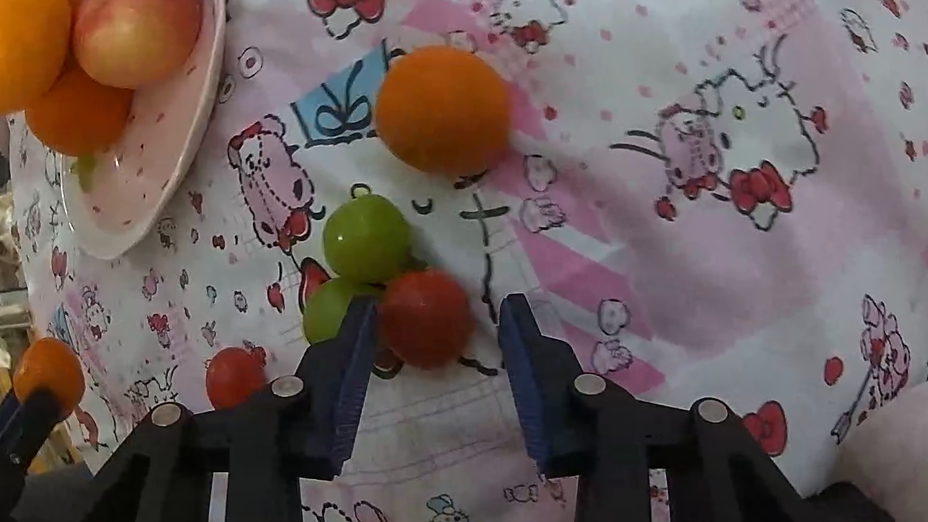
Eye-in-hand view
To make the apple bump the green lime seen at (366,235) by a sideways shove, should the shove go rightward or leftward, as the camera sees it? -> rightward
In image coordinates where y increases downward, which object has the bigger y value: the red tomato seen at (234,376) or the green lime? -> the red tomato
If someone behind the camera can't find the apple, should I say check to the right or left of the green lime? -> left
